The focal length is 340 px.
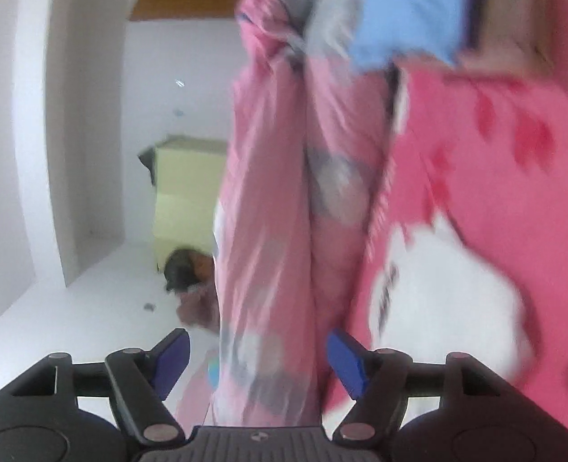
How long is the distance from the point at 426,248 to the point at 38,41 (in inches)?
90.70

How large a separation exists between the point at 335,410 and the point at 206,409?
108.1 centimetres

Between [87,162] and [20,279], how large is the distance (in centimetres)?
116.2

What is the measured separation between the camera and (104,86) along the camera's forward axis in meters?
2.267

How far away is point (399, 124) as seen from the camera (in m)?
0.580

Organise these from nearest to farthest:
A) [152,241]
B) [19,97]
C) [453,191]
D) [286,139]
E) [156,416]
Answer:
1. [156,416]
2. [453,191]
3. [286,139]
4. [19,97]
5. [152,241]

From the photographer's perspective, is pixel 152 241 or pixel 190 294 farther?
pixel 152 241

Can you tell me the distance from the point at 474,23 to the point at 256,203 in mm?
532

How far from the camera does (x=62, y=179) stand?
1.996 metres

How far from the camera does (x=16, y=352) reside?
1.555m

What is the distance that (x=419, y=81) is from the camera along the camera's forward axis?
488 millimetres

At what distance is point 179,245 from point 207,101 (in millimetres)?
1120

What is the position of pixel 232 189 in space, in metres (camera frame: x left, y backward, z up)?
(0.104, -0.675, 0.084)

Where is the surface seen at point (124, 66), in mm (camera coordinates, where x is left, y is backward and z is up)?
(1238, -2236, 1340)

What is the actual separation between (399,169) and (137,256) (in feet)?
8.635

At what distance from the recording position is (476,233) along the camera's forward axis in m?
0.292

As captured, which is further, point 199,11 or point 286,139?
point 199,11

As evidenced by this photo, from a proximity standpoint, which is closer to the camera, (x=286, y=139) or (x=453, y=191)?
(x=453, y=191)

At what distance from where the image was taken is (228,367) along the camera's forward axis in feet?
2.590

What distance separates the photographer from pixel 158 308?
2223 millimetres

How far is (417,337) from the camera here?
14.07 inches

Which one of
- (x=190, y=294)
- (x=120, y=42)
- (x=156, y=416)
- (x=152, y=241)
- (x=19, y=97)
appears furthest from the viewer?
(x=152, y=241)

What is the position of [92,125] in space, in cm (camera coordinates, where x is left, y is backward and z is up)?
(158.0, -239.9, 92.2)
